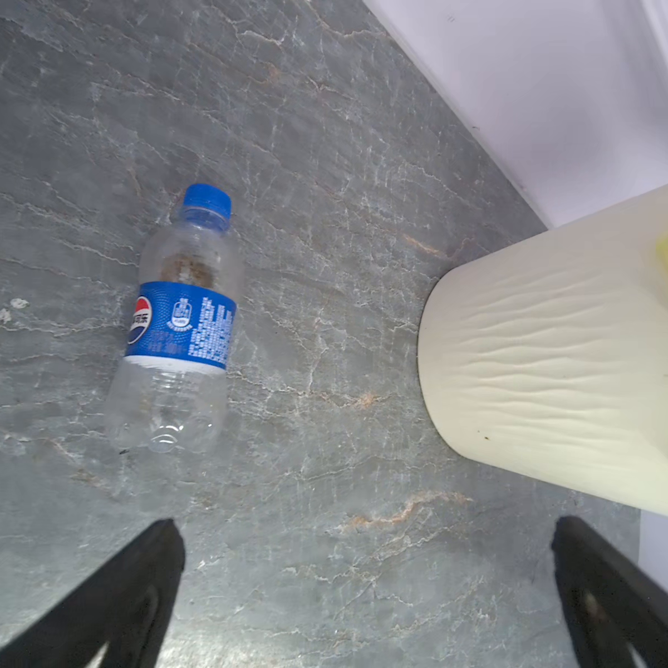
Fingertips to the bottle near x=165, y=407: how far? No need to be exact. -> Close to 6 in.
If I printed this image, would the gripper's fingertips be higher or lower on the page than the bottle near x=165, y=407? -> In the image, the gripper's fingertips appear lower than the bottle near x=165, y=407.
